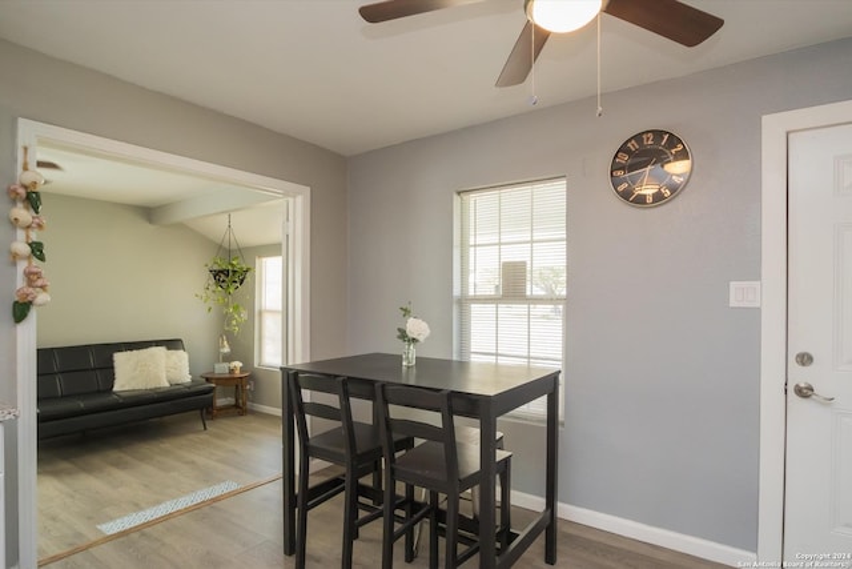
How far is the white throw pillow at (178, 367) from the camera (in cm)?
498.8
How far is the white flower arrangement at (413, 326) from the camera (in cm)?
248.6
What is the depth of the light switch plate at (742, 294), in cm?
223.6
